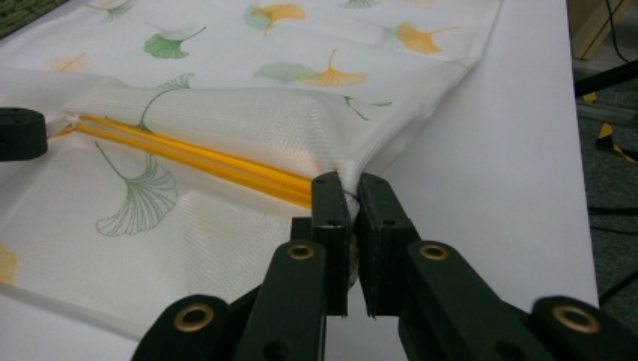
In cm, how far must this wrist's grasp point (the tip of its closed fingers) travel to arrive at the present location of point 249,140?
5.2

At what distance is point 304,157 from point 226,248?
0.231ft

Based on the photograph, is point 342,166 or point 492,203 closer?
point 342,166

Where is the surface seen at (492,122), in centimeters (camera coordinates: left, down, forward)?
(-12.0, -3.9, 22.3)

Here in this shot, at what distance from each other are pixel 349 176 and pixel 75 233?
6.52 inches

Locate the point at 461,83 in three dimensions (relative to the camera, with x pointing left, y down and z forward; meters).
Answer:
(-0.109, -0.074, 0.248)

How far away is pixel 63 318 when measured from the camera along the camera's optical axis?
15.4cm

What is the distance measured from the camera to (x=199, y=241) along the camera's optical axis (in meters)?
0.167

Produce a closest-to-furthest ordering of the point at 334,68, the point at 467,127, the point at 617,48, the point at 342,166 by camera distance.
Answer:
1. the point at 342,166
2. the point at 467,127
3. the point at 334,68
4. the point at 617,48

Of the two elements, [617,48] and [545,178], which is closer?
[545,178]

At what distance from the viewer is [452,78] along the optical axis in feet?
0.796

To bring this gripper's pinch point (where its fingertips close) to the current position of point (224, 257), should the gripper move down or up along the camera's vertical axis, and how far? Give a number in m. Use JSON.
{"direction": "down", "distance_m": 0.032}

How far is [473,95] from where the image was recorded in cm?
24.0

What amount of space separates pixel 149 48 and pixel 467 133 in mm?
279

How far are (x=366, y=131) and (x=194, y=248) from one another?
0.341ft

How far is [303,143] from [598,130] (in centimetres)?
135.6

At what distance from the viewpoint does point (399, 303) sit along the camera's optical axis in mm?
78

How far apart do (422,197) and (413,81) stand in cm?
10.3

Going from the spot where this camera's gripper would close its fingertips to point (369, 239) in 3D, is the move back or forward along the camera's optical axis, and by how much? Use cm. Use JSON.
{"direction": "back", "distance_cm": 3.1}

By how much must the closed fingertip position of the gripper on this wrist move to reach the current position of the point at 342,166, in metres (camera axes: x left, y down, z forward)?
(0.000, -0.011, 0.003)

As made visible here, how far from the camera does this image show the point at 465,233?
0.570 feet

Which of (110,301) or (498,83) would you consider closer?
(110,301)

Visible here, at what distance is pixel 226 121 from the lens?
0.485 feet

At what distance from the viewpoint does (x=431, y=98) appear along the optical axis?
0.731ft

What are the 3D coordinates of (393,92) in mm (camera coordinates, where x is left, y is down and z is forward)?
(-56, -65, 243)

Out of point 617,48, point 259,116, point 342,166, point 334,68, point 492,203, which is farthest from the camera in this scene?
point 617,48

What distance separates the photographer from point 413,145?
0.213 m
